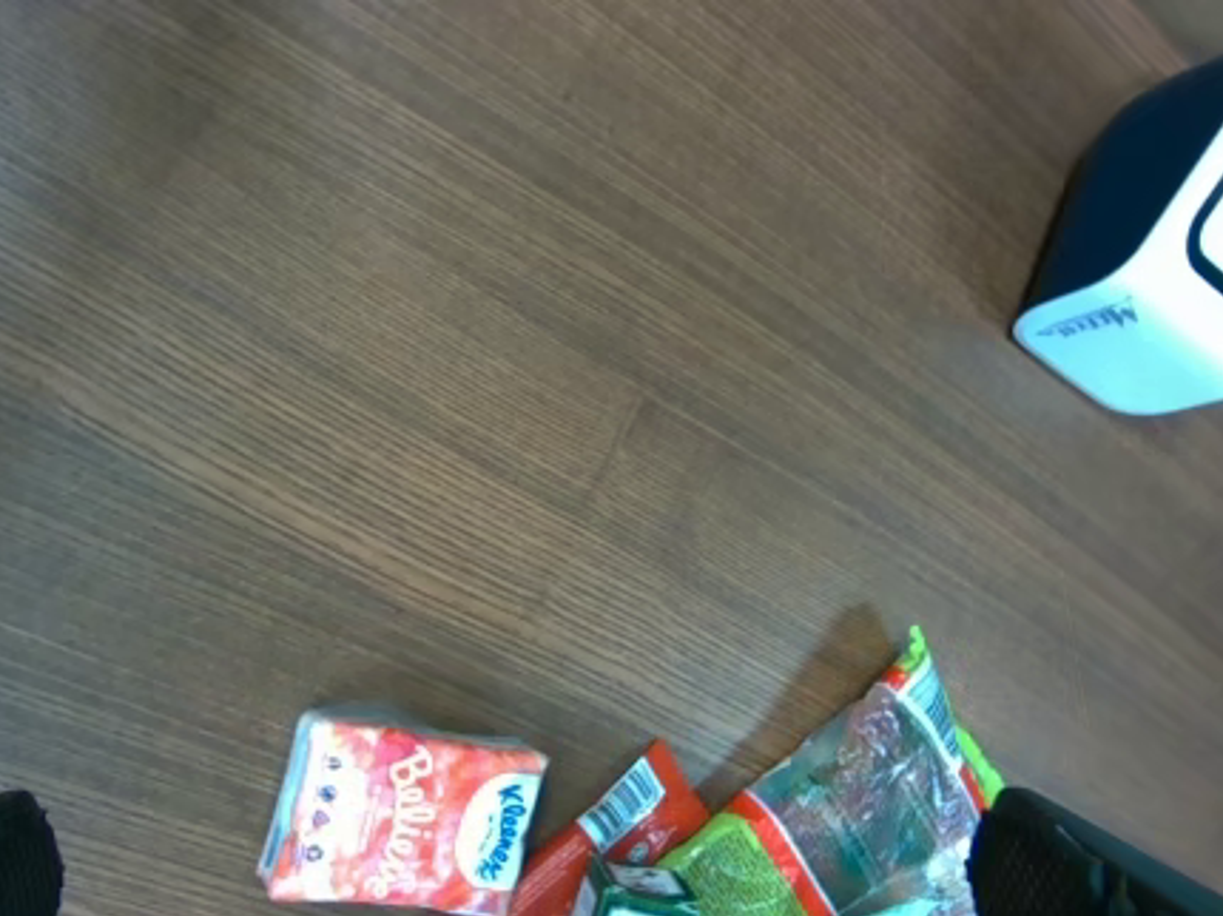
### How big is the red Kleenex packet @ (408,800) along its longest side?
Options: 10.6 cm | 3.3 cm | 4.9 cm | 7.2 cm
7.2 cm

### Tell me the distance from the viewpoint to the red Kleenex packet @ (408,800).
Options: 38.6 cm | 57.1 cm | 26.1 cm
26.1 cm

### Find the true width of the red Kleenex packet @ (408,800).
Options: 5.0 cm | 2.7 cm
5.0 cm

